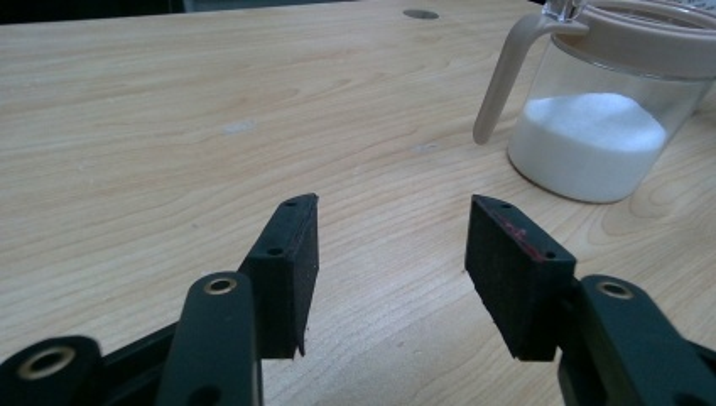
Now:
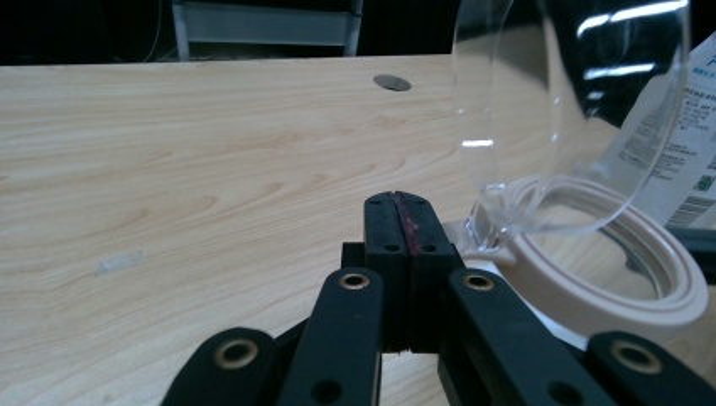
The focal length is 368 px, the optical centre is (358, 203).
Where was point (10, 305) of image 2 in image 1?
[168, 152]
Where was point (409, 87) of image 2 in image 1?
[437, 16]
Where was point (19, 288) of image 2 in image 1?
[169, 143]
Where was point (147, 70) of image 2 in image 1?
[205, 16]
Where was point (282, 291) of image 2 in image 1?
[375, 139]
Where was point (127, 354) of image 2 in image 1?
[268, 175]
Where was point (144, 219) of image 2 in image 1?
[246, 103]
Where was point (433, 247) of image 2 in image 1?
on the gripper
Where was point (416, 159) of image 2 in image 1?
[459, 61]
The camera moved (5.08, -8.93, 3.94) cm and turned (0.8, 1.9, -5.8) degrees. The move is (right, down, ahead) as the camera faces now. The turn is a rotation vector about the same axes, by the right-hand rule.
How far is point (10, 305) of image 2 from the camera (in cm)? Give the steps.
Match in image 1: (168, 152)
Lens distortion: small
Corrected for the turn = (168, 152) rotated by (-0.8, -1.9, 5.8) degrees = (159, 137)
Parallax in y = 137 - 305 = -168 px
Pixels from centre = 137 - 203 = -66 px
Depth = (focal length * move down - pixels from centre * move ahead) / parallax = (368 * (-8.93) - (-66) * 3.94) / (-168) = (-3286.24 - (-260.04)) / (-168) = -3026.2 / (-168) = 18.0 cm
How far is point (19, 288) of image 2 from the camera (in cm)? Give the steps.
Match in image 1: (169, 143)
Lens distortion: small
Corrected for the turn = (169, 143) rotated by (-0.8, -1.9, 5.8) degrees = (161, 128)
Parallax in y = 128 - 288 = -160 px
Pixels from centre = 128 - 203 = -75 px
Depth = (focal length * move down - pixels from centre * move ahead) / parallax = (368 * (-8.93) - (-75) * 3.94) / (-160) = (-3286.24 - (-295.5)) / (-160) = -2990.74 / (-160) = 18.7 cm
